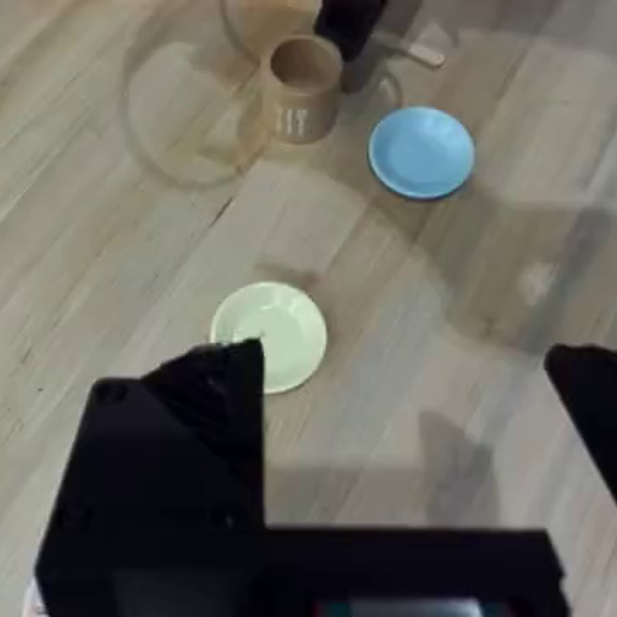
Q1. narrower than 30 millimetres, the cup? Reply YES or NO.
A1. NO

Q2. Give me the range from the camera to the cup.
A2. 466 millimetres

